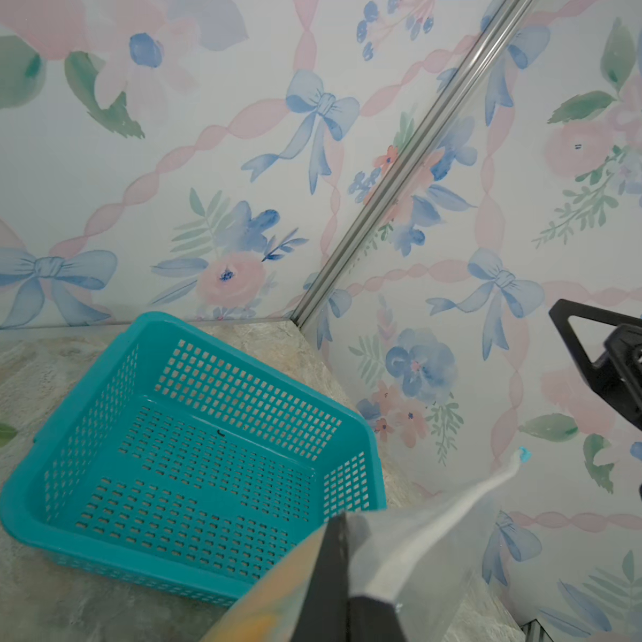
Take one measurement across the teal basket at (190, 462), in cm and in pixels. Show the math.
Actual span: about 26.5 cm
Edge pixels: (148, 586), (264, 365)
Span in the image = sqrt((264 - 148)^2 + (586 - 365)^2) = 250 px
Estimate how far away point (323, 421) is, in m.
0.54
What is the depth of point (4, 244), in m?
0.38
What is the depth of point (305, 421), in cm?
53.3
